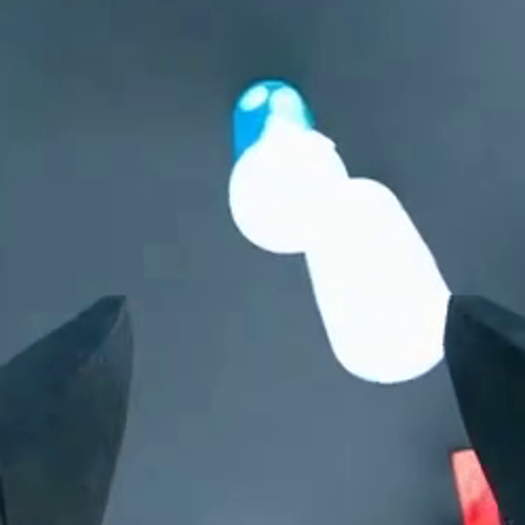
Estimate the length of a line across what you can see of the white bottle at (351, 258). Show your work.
Physical size ~ 8.9 cm
Edges: (237, 107), (433, 365)
Size in pixels = sqrt((433 - 237)**2 + (365 - 107)**2) = 324 px
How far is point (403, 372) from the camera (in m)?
0.162
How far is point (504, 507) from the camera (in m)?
0.090
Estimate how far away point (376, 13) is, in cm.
19.2
